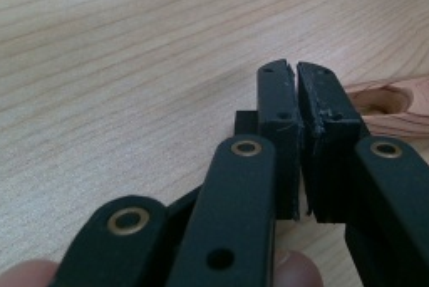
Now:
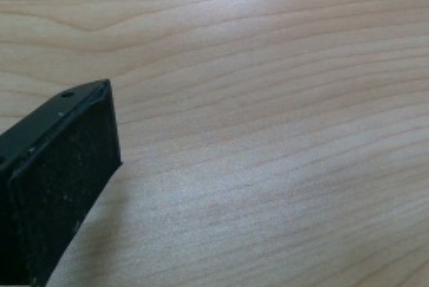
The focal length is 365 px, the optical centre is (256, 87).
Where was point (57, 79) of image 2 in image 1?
out of view
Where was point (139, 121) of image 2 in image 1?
out of view
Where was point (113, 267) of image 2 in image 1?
out of view
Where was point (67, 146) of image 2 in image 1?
on the gripper
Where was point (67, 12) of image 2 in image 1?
out of view
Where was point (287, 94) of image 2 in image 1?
out of view
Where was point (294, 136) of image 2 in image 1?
out of view
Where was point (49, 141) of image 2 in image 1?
on the gripper
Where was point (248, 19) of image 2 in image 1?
out of view
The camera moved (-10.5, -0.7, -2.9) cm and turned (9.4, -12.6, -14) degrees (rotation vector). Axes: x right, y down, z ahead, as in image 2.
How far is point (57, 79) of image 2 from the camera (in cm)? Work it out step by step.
In image 1: out of view, so can't triangulate
Estimated depth ≈ 12.2 cm
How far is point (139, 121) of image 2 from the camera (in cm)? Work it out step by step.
In image 1: out of view, so can't triangulate
Estimated depth ≈ 11.8 cm
